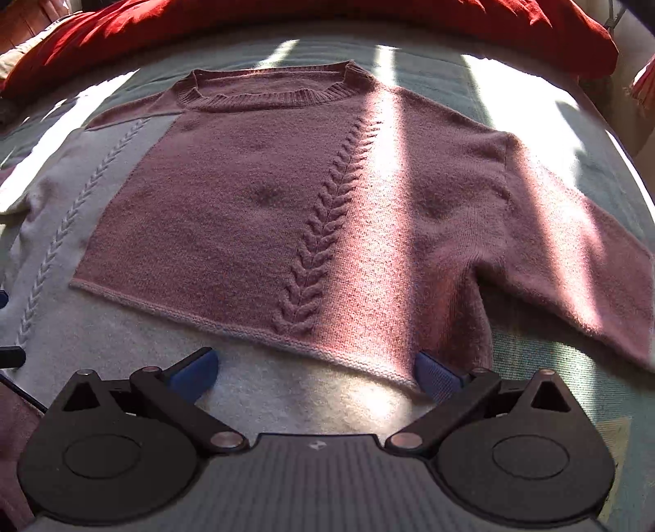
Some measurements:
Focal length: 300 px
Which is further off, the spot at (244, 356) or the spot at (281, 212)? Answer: Looks like the spot at (281, 212).
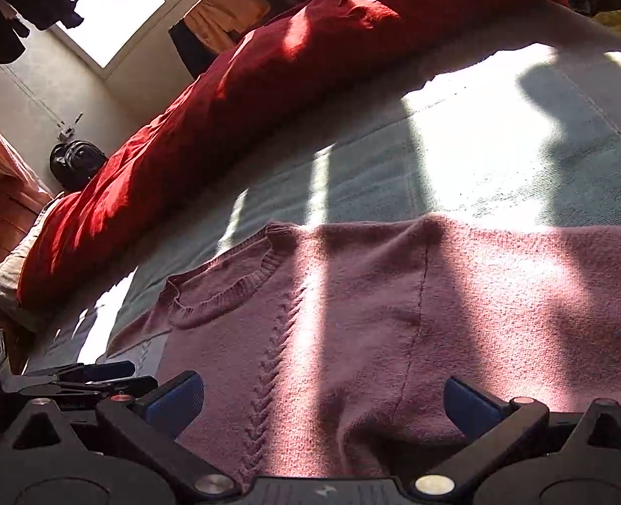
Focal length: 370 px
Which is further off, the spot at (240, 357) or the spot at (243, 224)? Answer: Looks like the spot at (243, 224).
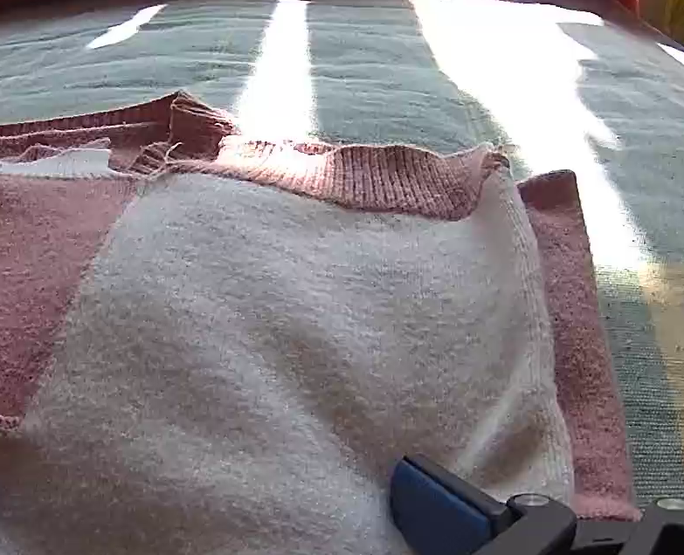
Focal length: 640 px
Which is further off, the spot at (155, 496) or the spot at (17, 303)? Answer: Looks like the spot at (17, 303).
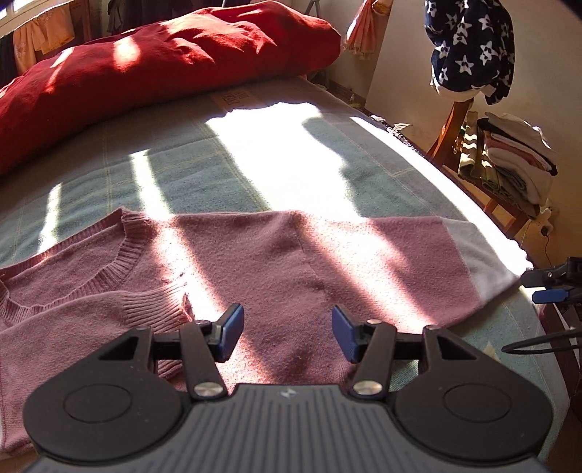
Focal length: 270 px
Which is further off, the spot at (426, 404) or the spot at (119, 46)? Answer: Looks like the spot at (119, 46).
